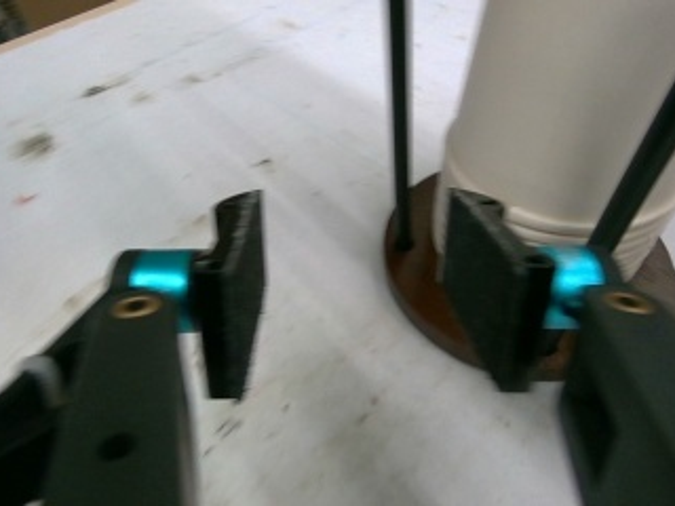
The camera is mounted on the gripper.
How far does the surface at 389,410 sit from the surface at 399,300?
0.041 meters
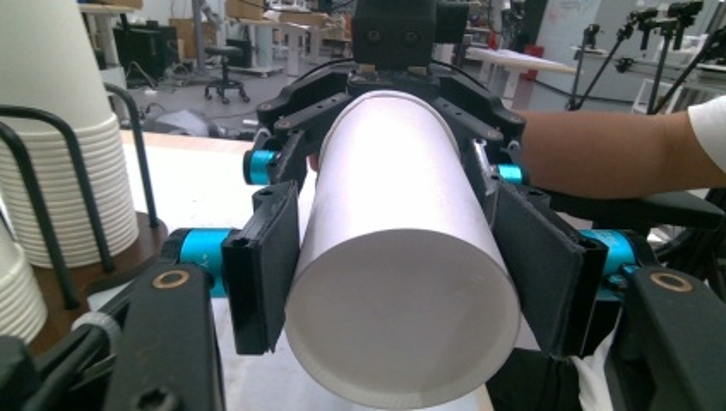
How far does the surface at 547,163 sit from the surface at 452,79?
0.202 meters
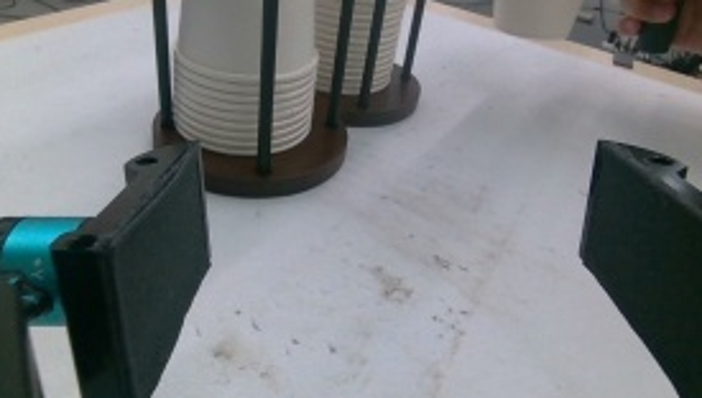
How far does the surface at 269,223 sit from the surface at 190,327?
0.069 meters
